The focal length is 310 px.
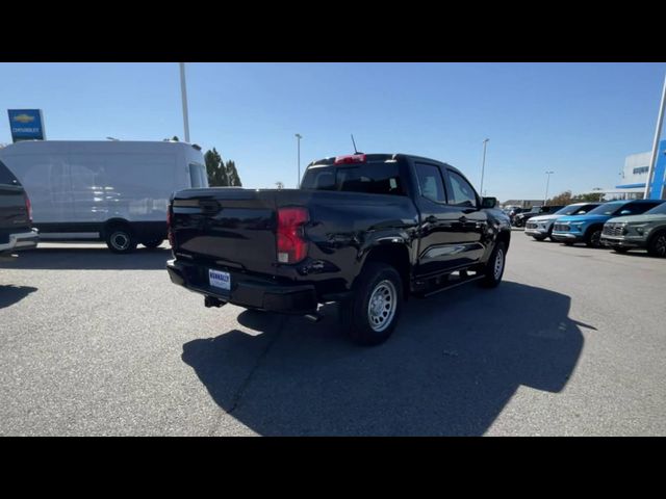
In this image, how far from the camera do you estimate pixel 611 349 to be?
3.45 m

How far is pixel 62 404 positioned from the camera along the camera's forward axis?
231 cm

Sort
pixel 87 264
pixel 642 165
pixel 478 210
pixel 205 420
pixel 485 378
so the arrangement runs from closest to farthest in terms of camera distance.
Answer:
pixel 205 420 → pixel 485 378 → pixel 478 210 → pixel 87 264 → pixel 642 165

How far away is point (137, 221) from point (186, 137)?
8.98 meters

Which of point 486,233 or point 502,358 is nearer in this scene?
point 502,358

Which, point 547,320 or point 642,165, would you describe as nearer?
point 547,320

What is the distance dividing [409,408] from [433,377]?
555 mm

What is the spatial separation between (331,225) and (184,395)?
1.86 m

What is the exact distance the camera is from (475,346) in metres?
3.46

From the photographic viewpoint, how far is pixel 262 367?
294 cm

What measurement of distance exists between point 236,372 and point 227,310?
5.94 ft

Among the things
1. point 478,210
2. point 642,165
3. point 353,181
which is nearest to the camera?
point 353,181

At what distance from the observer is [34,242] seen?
599 cm

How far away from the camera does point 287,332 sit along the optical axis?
3807 millimetres

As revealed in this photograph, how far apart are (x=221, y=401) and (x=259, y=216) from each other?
60.5 inches

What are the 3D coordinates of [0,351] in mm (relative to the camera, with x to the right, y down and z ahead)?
(-3409, 1051, 3146)

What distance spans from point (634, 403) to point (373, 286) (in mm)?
2292

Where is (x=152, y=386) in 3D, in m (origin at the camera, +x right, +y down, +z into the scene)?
(-1.52, 1.15, 2.59)

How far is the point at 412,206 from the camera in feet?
12.5

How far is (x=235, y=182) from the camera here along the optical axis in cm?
5703

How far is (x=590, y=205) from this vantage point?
47.2 ft

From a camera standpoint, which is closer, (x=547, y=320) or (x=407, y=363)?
(x=407, y=363)

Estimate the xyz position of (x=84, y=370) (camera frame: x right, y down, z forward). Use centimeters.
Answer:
(-228, 112, 282)
